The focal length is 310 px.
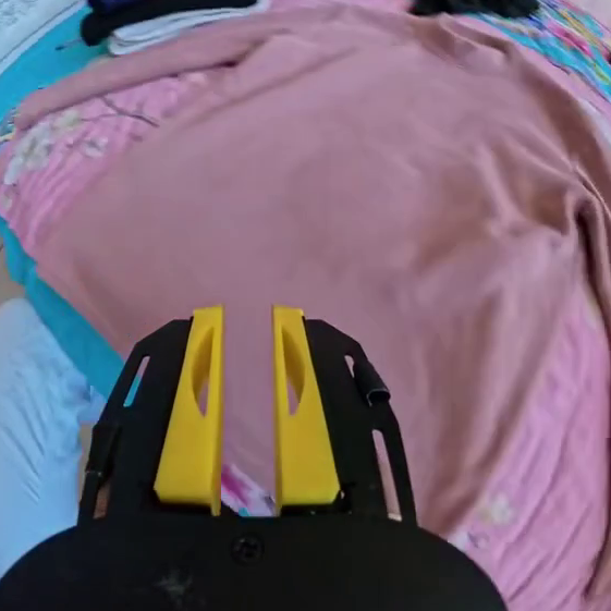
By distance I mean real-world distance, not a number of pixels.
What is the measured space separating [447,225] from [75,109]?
1.655 feet

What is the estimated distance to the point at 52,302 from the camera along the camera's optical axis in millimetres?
260

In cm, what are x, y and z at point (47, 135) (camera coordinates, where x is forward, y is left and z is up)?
(29.9, 36.1, 25.6)

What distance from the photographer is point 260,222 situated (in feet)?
0.791

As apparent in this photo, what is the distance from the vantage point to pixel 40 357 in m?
0.247

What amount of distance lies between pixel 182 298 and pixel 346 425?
18.3cm

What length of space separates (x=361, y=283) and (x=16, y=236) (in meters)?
0.429

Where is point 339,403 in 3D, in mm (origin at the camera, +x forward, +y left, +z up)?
(81, -10, -26)

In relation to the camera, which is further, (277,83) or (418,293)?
(277,83)

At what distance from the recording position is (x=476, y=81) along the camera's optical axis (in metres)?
0.318

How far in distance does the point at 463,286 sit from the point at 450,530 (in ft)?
0.585

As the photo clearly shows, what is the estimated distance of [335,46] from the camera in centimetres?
33.7

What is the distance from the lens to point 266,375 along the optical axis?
0.701ft

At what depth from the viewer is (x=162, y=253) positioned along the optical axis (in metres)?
0.231

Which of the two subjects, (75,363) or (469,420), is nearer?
(469,420)

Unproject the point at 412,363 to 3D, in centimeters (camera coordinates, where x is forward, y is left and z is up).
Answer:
(21.3, -7.7, -4.0)

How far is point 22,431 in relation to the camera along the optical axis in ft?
0.657

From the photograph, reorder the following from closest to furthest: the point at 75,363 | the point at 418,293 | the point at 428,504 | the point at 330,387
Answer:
the point at 330,387, the point at 428,504, the point at 418,293, the point at 75,363

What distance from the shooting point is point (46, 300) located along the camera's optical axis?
0.261 meters

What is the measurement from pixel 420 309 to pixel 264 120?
0.231 m

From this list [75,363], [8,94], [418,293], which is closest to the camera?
[418,293]

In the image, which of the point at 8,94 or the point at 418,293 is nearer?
the point at 418,293

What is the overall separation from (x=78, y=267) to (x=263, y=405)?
20.8cm
